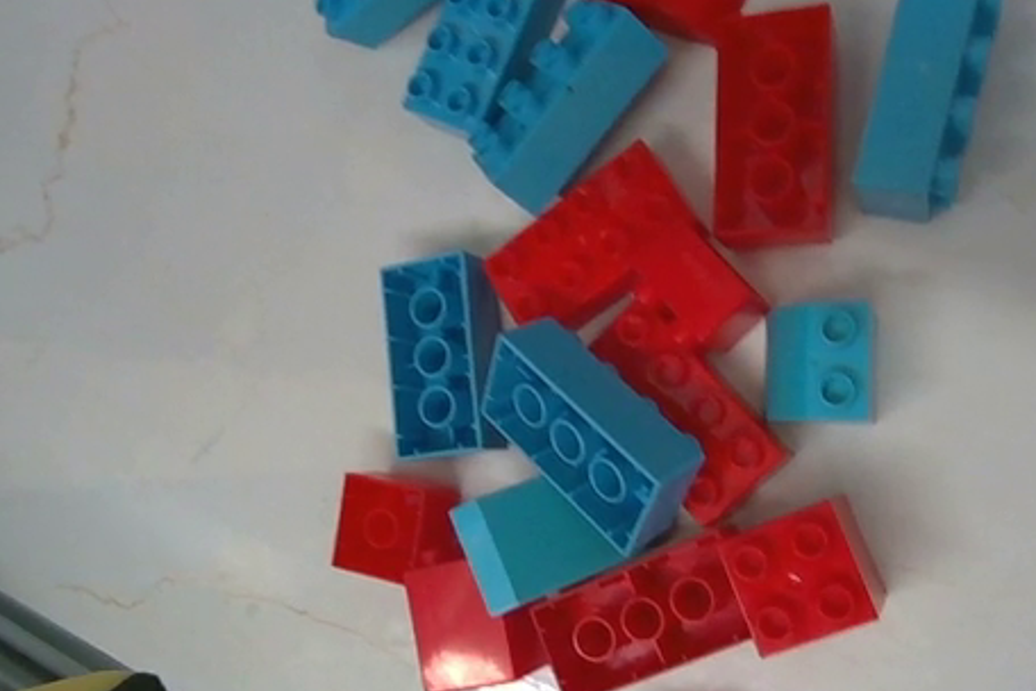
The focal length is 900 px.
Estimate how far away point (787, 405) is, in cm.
24.3
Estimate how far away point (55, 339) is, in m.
0.377
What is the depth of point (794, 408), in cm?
23.9
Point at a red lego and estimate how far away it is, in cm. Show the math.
Location: (773, 55)
Edges: (773, 245), (779, 13)
Size in the image = √((779 − 773)² + (245 − 13)²) = 232 px
Real size ≈ 6.5 cm
Distance = focal length × real size ÷ size in the image = 900 × 6.5 ÷ 232 = 25.2 cm
